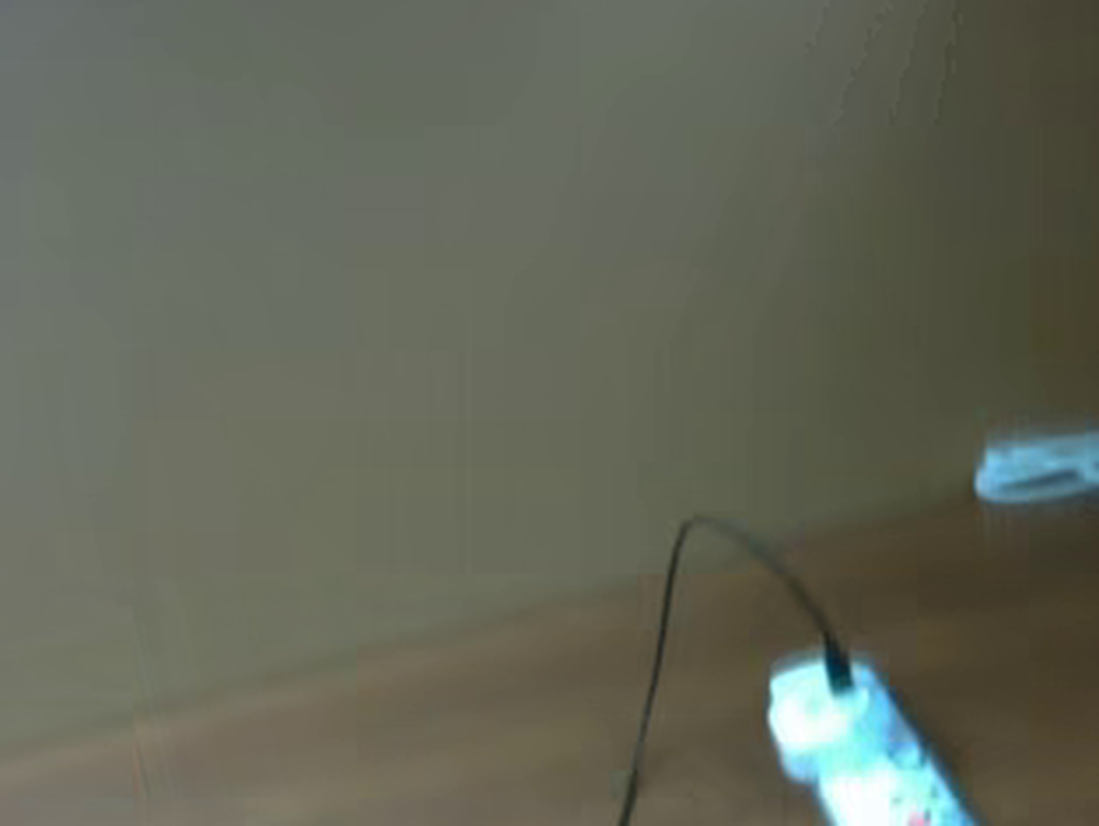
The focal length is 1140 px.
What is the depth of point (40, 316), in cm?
78.0
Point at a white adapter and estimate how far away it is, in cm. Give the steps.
Location: (848, 747)
Endpoints: (826, 818), (930, 759)
Apparent size = sqrt((930 - 826)^2 + (818 - 759)^2) = 120 px
True size: about 7.0 cm
Depth = focal length * true size / apparent size = 1140 * 7.0 / 120 = 66.5 cm
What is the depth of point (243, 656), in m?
0.93
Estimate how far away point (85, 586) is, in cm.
88.3
